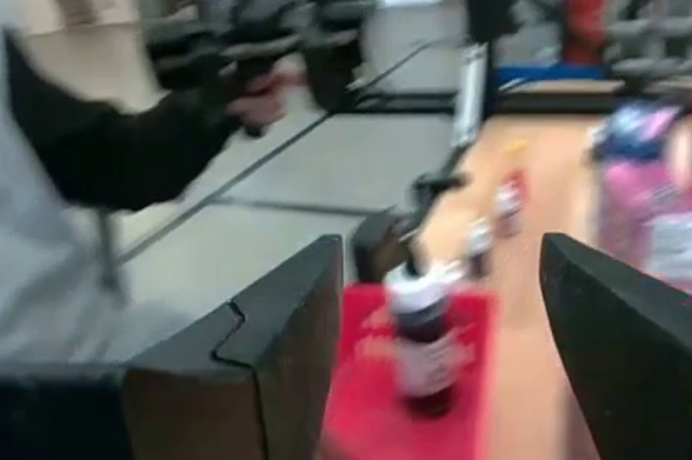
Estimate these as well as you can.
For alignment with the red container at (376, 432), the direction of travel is left.
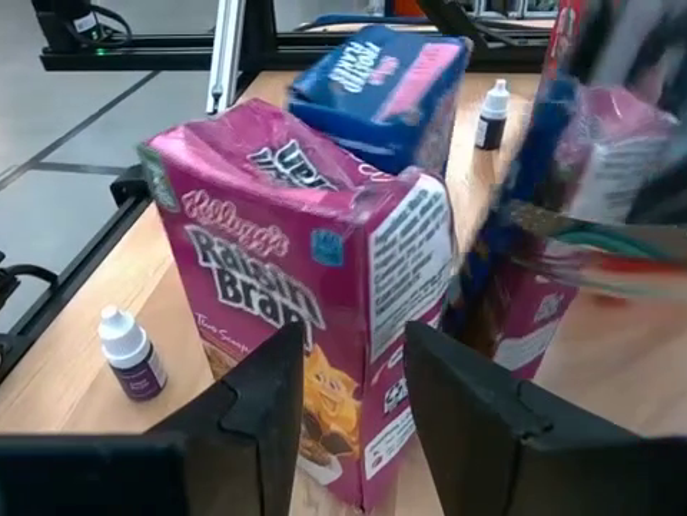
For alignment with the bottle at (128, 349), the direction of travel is left.
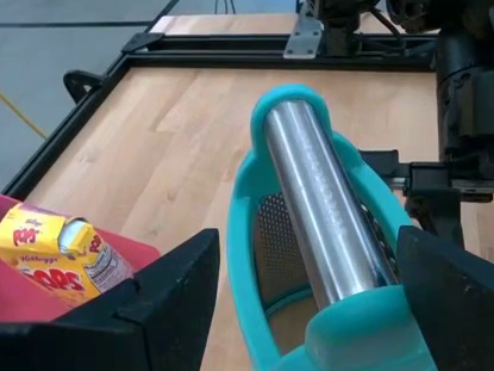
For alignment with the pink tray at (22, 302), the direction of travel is left.
